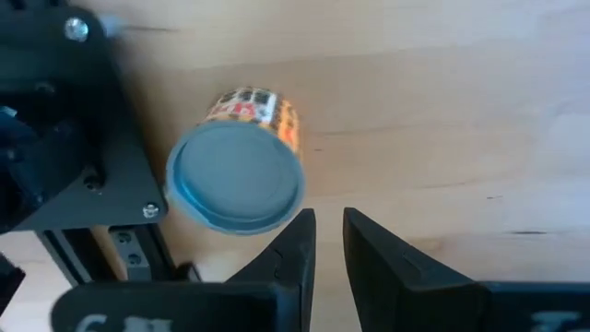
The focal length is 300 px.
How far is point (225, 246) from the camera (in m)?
0.241
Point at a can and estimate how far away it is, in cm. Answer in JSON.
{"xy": [234, 169], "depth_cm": 14.5}
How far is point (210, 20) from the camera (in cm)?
15.8
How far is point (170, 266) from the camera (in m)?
0.230
